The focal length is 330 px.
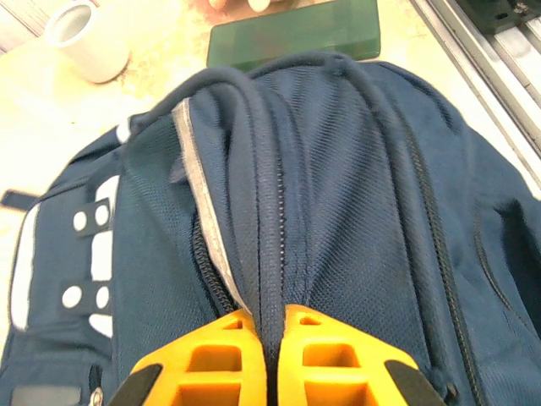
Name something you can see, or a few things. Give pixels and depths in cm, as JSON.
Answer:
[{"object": "student bag", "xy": [355, 211], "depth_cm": 10.0}]

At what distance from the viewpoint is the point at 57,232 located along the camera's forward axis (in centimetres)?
29.4

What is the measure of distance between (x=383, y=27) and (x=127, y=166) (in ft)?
1.102

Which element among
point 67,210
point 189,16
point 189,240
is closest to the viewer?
point 189,240

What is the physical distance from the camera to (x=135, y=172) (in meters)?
0.154

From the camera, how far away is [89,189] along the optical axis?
11.38 inches

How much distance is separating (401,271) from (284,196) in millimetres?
39

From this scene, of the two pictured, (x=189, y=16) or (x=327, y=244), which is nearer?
(x=327, y=244)

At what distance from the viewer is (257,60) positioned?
365 millimetres

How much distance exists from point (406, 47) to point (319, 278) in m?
0.338

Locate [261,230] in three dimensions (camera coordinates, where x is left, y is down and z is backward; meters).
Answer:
(0.001, 0.007, -0.083)

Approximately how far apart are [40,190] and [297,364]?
1.539ft

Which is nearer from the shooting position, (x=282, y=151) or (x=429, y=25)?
(x=282, y=151)

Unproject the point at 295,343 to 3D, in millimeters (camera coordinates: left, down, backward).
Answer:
(-6, 30, -69)

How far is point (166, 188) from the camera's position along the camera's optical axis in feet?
0.465

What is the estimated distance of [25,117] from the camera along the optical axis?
1.587 feet

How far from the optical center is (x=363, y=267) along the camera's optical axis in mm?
95

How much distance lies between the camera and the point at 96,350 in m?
0.261
